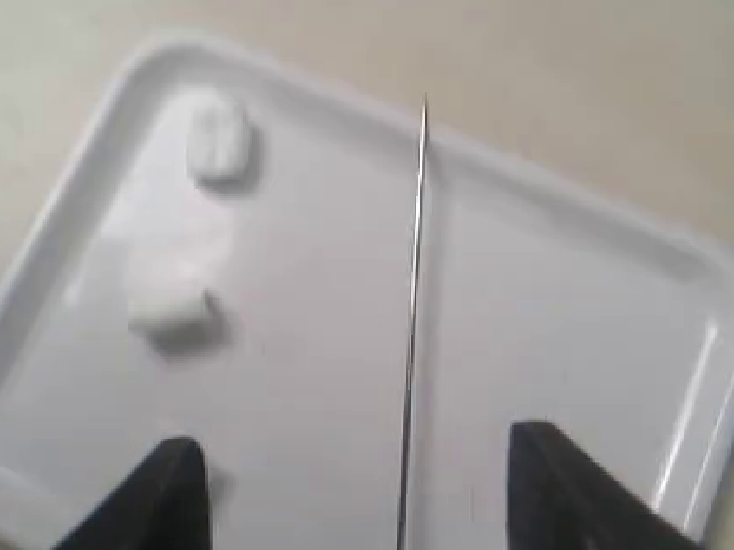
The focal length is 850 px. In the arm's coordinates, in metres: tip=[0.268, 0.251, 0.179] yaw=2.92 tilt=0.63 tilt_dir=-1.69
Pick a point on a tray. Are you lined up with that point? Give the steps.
Tray: at (580, 313)
Spot straight below the gripper: (378, 503)
Gap right in the image ≈ 0.074 m
Gap up in the image ≈ 0.069 m
Image right, in the arm's axes = (cos(yaw), sin(yaw)) = (cos(2.92), sin(2.92)) = (-0.976, 0.220)
Image up, in the arm's axes = (-sin(yaw), cos(yaw)) = (-0.220, -0.976)
Move = gap right × image right + gap up × image up = 0.074 × (-0.976, 0.220) + 0.069 × (-0.220, -0.976) = (-0.087, -0.051) m
New position = tip + move = (0.268, 0.251) + (-0.087, -0.051) = (0.181, 0.200) m
Distance to move = √((-0.087)² + (-0.051)²) = 0.101 m
Lined up (within 0.02 m)? 0.101 ≥ 0.02, so no
